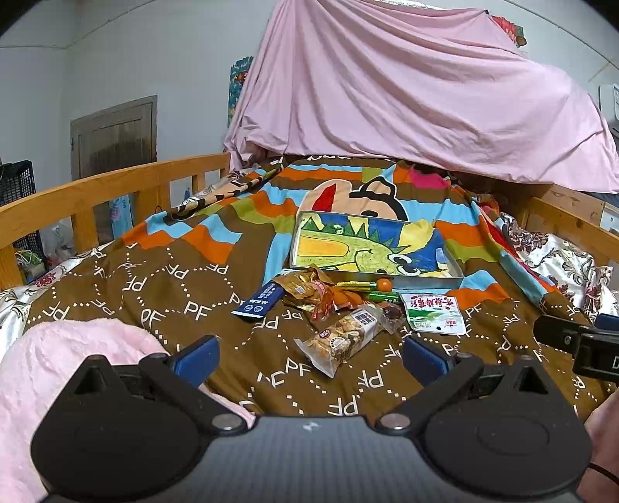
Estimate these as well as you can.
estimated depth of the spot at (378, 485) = 1.6 in
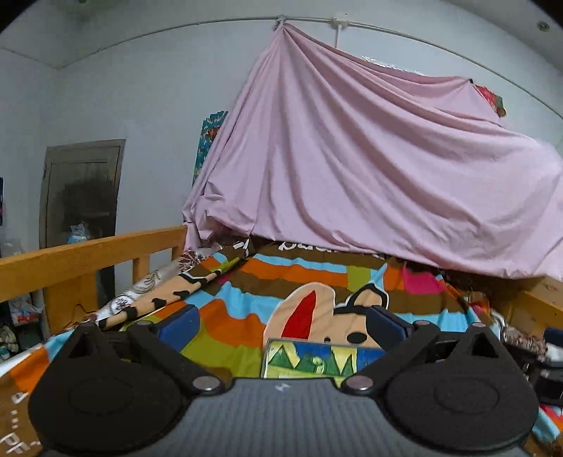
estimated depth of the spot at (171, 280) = 21.0 in
